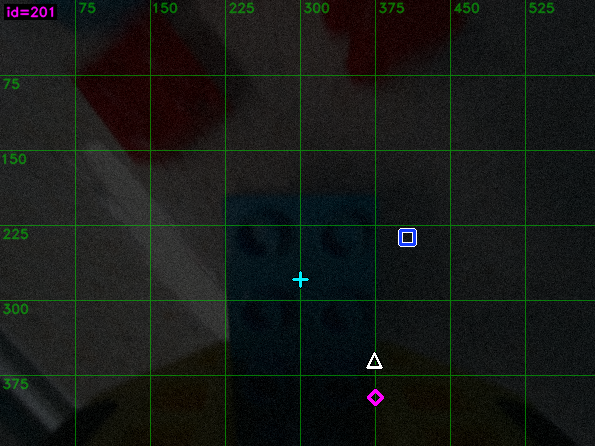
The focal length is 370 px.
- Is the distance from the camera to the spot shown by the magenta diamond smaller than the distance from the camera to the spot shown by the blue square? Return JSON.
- {"answer": true}
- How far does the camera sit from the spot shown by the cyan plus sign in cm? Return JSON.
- {"answer_cm": 7.4}
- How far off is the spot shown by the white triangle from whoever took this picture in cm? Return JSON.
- {"answer_cm": 7.8}
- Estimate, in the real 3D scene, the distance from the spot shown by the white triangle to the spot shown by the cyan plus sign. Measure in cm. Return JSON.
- {"answer_cm": 2.4}
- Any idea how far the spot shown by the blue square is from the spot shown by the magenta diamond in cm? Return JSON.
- {"answer_cm": 6.5}
